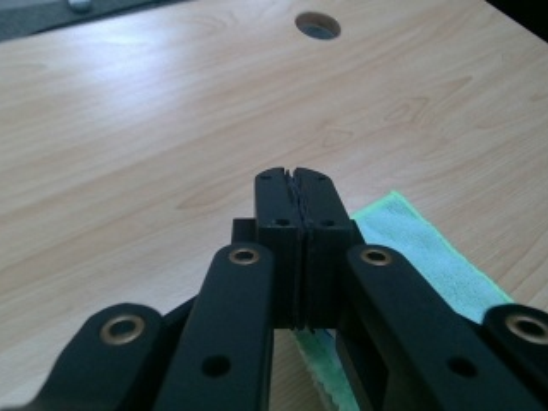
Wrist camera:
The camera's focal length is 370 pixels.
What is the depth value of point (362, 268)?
7.4 centimetres.
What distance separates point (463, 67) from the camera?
38.6 centimetres.
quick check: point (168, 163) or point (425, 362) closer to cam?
Point (425, 362).
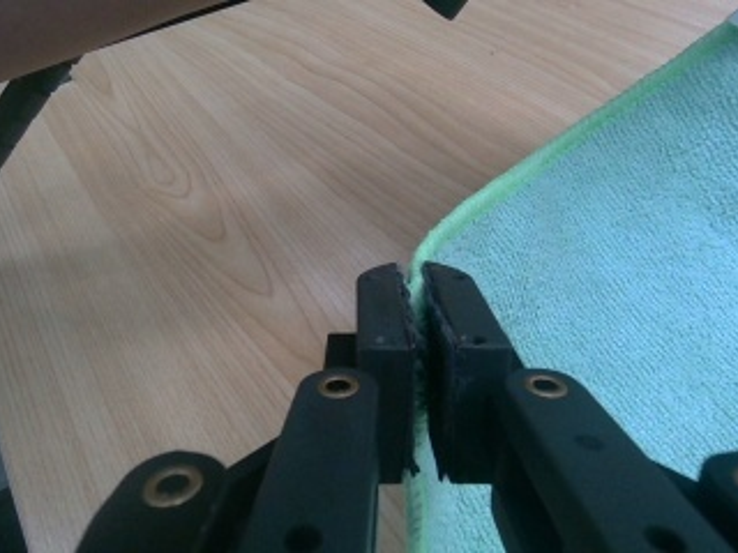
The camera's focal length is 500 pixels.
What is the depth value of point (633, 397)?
16.1 centimetres.
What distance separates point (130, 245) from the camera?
21.7 centimetres.
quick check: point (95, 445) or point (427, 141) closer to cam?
Point (95, 445).
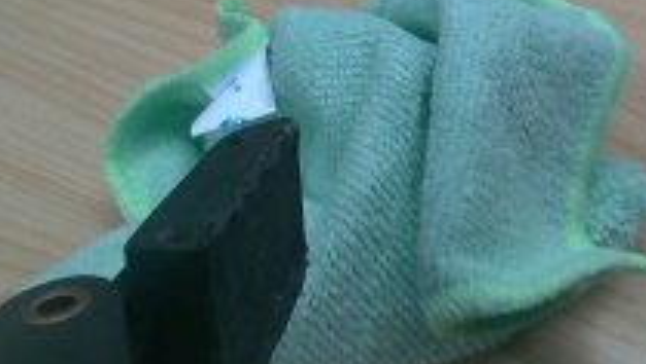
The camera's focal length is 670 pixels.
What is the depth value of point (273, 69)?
15.9 centimetres.
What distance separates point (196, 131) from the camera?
18.0 centimetres.
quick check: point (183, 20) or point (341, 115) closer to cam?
Point (341, 115).
